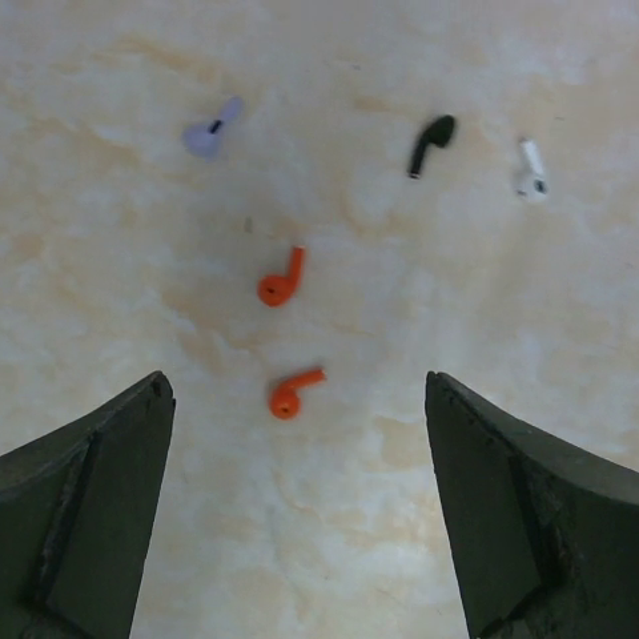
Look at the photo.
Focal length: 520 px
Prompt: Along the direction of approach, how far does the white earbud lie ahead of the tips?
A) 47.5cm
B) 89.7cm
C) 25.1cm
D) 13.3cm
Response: D)

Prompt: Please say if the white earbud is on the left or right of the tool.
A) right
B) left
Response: A)

